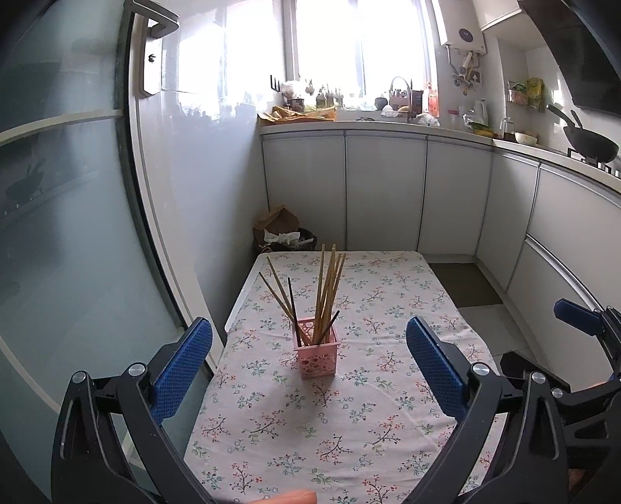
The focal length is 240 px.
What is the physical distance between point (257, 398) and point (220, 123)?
2.542ft

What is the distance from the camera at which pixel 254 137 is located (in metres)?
0.951

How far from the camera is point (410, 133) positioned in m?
0.943

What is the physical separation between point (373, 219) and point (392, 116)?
0.705m

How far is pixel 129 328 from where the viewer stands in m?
0.248

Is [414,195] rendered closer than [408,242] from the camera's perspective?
Yes

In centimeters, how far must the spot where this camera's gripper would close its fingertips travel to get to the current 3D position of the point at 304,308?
47.9

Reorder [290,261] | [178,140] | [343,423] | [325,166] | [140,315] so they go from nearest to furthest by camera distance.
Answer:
[140,315] < [343,423] < [178,140] < [290,261] < [325,166]

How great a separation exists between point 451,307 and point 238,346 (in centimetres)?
54.3

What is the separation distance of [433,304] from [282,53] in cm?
177.6

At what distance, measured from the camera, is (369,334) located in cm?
50.9

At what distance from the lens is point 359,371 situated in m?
0.424

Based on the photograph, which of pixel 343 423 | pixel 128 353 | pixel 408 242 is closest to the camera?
pixel 128 353

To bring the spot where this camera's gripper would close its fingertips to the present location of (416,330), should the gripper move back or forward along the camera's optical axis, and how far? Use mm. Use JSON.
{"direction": "back", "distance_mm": 38}

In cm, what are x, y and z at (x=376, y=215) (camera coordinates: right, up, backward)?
(33.1, 19.4, -116.2)

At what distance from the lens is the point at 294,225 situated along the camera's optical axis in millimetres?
1057

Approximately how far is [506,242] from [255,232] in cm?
119.3

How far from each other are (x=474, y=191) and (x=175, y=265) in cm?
131.8

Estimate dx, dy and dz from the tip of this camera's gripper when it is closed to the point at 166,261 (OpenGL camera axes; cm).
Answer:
(-21.7, 2.4, -18.6)

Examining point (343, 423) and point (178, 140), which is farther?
point (178, 140)

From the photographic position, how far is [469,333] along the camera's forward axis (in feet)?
1.508

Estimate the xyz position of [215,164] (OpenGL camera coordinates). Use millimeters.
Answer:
(-294, 282, -672)

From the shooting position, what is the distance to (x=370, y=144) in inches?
39.37

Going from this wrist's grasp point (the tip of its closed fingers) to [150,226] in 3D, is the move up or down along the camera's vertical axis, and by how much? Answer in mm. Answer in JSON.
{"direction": "up", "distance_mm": 74}

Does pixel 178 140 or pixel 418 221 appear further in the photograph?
pixel 418 221

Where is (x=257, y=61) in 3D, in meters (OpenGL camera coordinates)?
(-0.255, 0.942, -0.867)

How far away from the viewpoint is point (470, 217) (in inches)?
42.80
